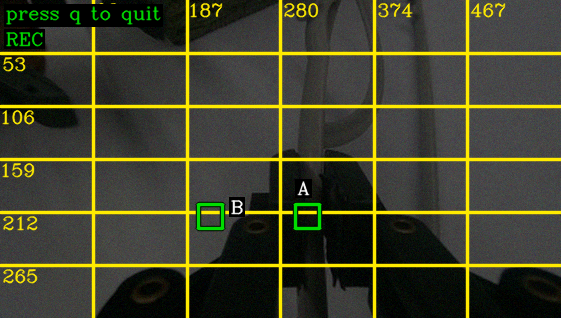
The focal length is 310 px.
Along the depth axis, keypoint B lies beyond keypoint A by 9.1 cm.
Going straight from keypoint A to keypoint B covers 10.4 cm.
